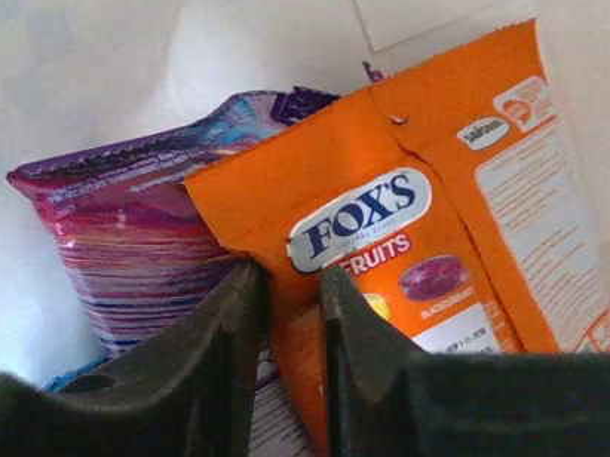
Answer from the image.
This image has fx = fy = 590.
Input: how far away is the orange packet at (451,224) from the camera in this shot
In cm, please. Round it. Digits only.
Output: 15
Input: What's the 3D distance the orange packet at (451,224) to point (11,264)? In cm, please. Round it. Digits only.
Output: 11
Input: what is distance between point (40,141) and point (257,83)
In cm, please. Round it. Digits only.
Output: 7
